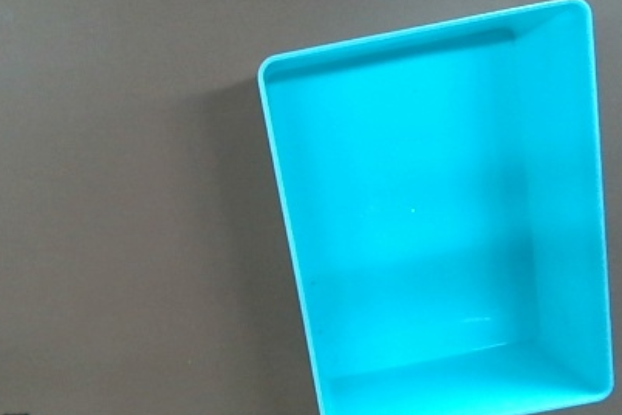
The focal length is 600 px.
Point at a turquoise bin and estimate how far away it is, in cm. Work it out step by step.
Location: (437, 149)
Edges: (292, 255), (602, 196)
Span in the image = √((602 - 292)² + (255 - 196)²) = 316 px
Real span ≈ 25.6 cm
Depth = focal length × real span / span in the image = 600 × 25.6 / 316 = 48.6 cm
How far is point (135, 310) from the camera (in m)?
0.562
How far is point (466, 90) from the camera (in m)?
0.526
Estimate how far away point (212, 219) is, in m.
0.545
